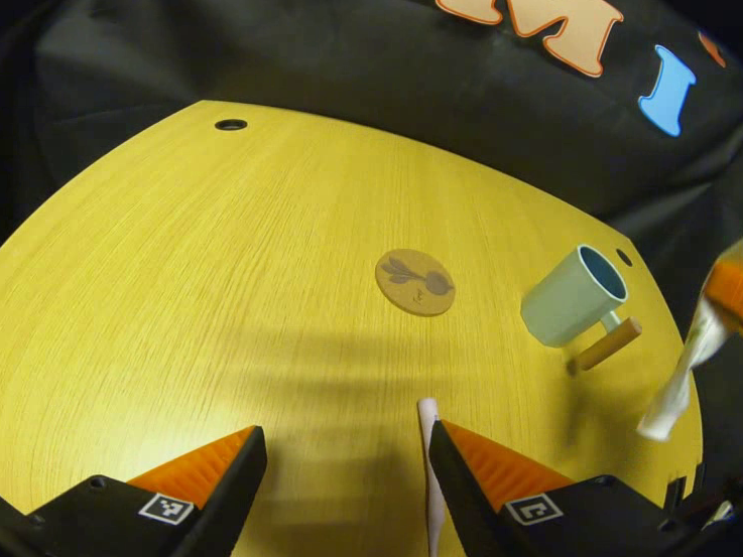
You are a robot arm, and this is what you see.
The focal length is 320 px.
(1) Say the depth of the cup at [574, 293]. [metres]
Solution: Somewhere near 0.238 metres.
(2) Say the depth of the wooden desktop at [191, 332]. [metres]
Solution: Somewhere near 0.185 metres.
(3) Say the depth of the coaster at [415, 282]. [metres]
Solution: Somewhere near 0.268 metres.
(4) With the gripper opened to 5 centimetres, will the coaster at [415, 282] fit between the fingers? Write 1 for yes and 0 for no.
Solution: 0
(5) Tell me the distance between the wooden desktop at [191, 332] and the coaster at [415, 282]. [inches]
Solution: 7.1 inches
